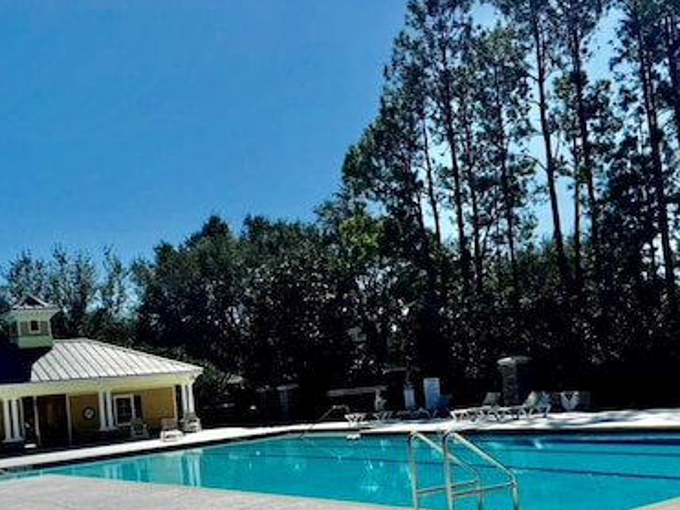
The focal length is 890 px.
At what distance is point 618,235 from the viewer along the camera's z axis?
26645mm

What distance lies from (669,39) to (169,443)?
1807cm

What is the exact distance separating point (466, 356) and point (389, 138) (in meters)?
8.72

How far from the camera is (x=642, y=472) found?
1292 cm

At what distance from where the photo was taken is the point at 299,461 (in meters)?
19.2

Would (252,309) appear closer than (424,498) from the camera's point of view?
No

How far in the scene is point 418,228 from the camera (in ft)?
106

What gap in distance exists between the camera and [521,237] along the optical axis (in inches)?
1267

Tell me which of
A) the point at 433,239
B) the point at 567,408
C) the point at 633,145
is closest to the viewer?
the point at 567,408

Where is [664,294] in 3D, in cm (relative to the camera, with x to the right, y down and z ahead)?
(944, 115, 2617)

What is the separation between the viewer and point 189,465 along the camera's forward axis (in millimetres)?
20255

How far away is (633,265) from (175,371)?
14.6 metres

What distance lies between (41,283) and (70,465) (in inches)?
1021

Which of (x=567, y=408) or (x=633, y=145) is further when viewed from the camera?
(x=633, y=145)

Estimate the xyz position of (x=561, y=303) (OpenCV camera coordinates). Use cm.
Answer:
(654, 144, 2648)

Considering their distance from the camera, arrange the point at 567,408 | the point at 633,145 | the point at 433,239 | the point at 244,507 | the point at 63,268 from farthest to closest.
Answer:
the point at 63,268, the point at 433,239, the point at 633,145, the point at 567,408, the point at 244,507

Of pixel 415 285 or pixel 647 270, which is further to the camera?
pixel 415 285

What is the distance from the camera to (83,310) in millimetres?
45779

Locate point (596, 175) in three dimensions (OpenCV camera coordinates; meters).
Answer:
(7.89, -2.45, 27.63)

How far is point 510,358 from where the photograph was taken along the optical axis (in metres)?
24.2

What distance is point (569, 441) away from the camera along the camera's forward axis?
674 inches

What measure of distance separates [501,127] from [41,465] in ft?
58.2

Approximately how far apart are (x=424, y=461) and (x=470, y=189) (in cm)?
1536
